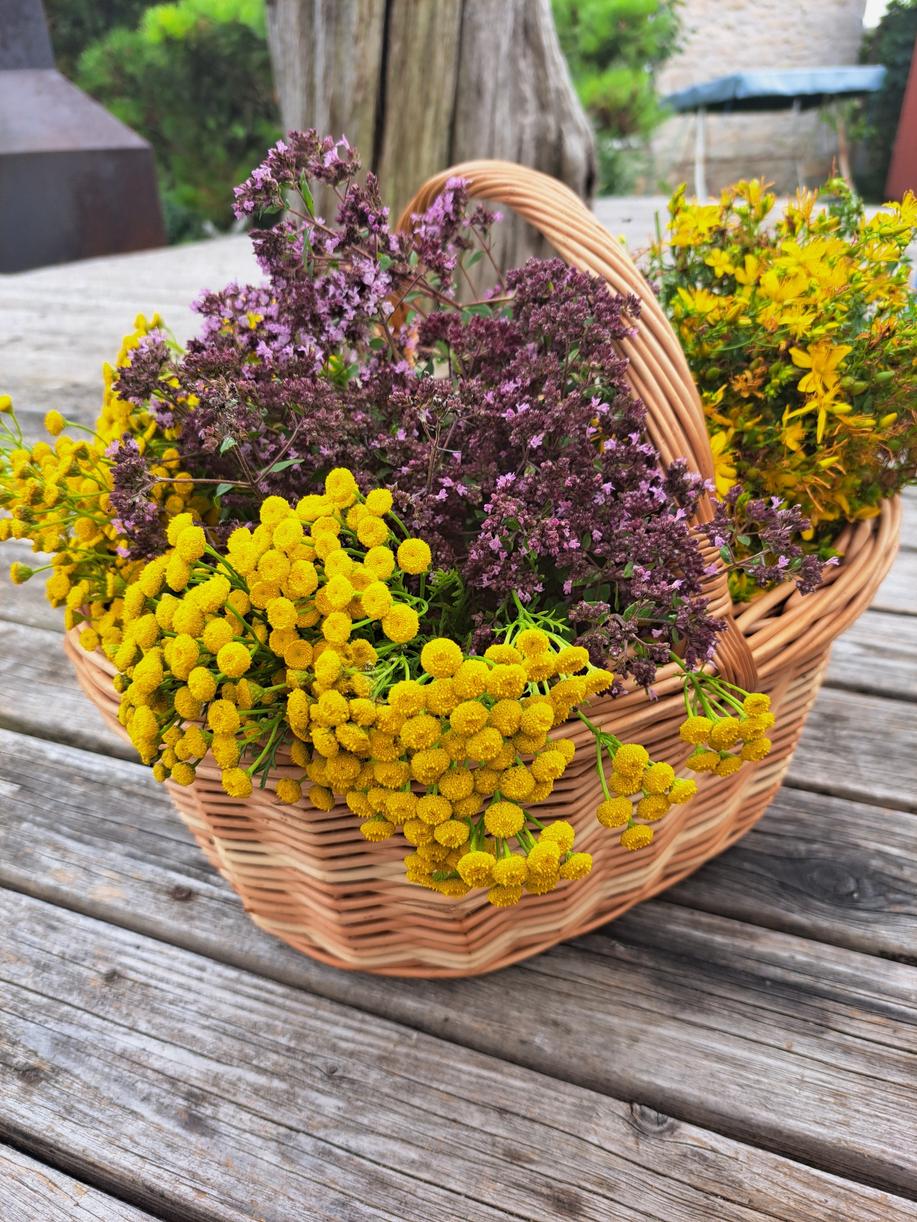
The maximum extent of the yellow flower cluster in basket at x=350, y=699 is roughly 21.5 cm.
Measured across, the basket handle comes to 2.4 cm.
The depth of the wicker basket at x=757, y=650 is 49.1 cm.
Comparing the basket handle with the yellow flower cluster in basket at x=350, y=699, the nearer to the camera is the yellow flower cluster in basket.
